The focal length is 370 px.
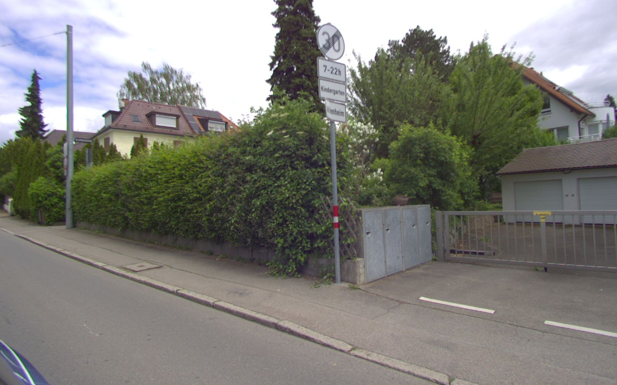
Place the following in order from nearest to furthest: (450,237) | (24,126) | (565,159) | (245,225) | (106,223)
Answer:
(245,225)
(450,237)
(106,223)
(565,159)
(24,126)

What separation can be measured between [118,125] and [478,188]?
3372cm

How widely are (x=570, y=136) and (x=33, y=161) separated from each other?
36964 millimetres

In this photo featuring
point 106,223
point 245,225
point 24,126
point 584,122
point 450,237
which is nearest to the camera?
point 245,225

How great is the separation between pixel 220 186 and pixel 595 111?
30.3m

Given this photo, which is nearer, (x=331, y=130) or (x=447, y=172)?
(x=331, y=130)

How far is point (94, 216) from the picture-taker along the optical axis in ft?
47.2

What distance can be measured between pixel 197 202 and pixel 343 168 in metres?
3.71

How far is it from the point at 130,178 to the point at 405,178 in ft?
27.5

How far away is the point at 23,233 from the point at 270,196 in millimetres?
16975

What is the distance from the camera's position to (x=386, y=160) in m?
10.6

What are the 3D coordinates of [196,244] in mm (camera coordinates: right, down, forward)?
(-2790, 1255, 9180)

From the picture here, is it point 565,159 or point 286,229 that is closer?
point 286,229

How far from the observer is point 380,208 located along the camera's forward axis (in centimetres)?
639

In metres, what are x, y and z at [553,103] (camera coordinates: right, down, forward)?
(18.60, -6.59, 27.37)

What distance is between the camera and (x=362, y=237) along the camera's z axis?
235 inches

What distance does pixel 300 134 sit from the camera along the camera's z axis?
22.5 ft

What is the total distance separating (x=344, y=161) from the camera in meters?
7.25

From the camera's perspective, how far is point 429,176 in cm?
918

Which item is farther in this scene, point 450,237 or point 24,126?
point 24,126

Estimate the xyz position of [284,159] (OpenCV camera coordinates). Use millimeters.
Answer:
(-431, -594, 6723)

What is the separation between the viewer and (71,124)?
1677 cm

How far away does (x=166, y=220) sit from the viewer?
9.80 meters
